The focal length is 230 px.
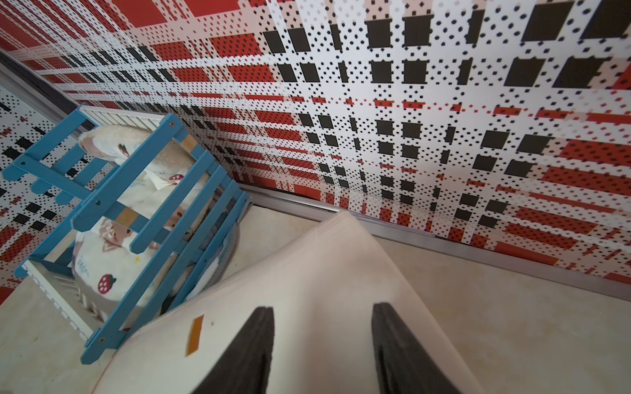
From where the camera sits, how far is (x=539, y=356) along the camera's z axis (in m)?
0.259

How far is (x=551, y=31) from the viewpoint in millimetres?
148

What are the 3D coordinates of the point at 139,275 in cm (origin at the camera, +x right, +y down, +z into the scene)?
(-26.8, 11.1, 36.5)

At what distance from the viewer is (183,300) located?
1.335 feet

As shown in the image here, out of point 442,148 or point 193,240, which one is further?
point 193,240

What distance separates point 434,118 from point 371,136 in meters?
0.077

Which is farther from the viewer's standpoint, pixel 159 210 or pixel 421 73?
pixel 159 210

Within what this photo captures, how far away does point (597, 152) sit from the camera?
0.636ft

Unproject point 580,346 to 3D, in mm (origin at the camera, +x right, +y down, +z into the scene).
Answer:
(290, 152, 253)

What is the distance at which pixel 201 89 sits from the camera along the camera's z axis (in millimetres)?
361

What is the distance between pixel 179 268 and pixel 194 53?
305 millimetres

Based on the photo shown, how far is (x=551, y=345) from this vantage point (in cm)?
26.0

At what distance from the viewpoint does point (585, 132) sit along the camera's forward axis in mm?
186

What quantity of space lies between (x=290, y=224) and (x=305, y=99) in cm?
22.4

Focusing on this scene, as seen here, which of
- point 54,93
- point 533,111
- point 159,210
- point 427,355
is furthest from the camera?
point 54,93

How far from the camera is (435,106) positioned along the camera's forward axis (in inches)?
8.91

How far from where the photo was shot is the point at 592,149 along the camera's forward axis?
19.4cm

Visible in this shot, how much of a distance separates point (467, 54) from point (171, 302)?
0.498 meters

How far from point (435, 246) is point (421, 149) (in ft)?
0.534

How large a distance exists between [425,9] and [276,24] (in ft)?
0.444

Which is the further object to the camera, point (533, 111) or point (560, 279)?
point (560, 279)

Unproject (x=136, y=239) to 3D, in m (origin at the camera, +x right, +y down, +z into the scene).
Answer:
(-0.247, 0.054, 0.329)

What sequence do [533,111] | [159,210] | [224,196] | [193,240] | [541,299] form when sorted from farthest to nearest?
1. [224,196]
2. [193,240]
3. [159,210]
4. [541,299]
5. [533,111]
